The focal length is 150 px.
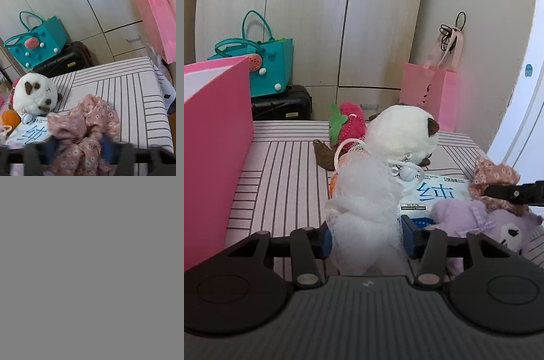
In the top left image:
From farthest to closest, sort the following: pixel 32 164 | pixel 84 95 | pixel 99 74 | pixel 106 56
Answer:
pixel 106 56 > pixel 99 74 > pixel 84 95 > pixel 32 164

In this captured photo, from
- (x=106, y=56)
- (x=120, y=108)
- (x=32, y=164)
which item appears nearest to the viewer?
(x=32, y=164)

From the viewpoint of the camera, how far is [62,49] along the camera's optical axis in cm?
88.3

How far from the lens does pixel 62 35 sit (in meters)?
0.885

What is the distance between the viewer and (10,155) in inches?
2.94

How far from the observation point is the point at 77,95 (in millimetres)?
249

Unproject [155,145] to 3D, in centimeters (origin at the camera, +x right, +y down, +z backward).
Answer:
(6.9, 5.6, -13.1)

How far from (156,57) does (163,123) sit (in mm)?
805

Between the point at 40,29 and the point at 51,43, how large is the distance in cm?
10.4

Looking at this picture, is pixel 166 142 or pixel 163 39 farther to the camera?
pixel 163 39

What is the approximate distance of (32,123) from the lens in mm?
216

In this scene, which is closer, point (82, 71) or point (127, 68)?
point (127, 68)

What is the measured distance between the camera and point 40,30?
2.448ft

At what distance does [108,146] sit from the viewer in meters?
0.102

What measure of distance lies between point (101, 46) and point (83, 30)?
168 millimetres

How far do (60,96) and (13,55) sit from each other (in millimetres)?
757

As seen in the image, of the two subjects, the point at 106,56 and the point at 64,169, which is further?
the point at 106,56

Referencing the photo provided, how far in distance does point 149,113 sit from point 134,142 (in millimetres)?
41

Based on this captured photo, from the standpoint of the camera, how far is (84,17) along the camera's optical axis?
87.5 centimetres

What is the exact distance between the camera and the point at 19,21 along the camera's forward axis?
891 millimetres

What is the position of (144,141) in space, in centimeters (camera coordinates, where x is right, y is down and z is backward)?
(6.0, 5.4, -13.9)

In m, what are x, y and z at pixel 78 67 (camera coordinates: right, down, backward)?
(-0.056, -0.120, -0.855)

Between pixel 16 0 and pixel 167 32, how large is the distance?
92.2 cm
